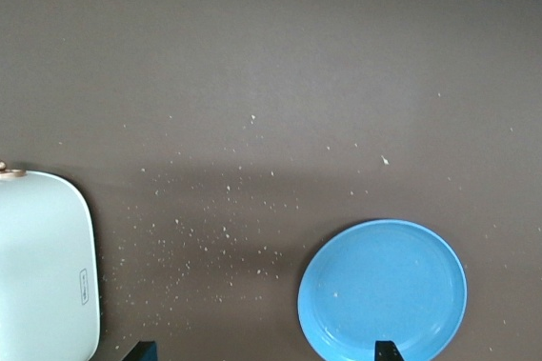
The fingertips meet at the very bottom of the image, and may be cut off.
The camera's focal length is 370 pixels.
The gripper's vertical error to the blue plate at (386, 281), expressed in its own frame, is 0.048 m down.
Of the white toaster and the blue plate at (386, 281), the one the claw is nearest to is the white toaster.
